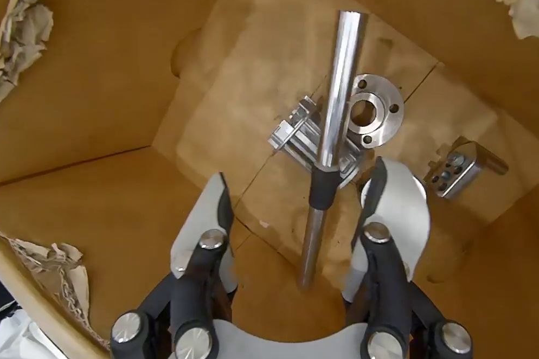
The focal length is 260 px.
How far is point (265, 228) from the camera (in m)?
0.254
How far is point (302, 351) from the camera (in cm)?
6.2
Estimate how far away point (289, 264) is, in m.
0.251
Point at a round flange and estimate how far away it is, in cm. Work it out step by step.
Position in the image: (375, 89)
Edge pixels: (373, 147), (379, 76)
Apparent size = √((379 - 373)² + (147 - 76)²) = 71 px
True size ≈ 5.1 cm
Distance from the camera = focal length × true size / apparent size = 260 × 5.1 / 71 = 18.7 cm
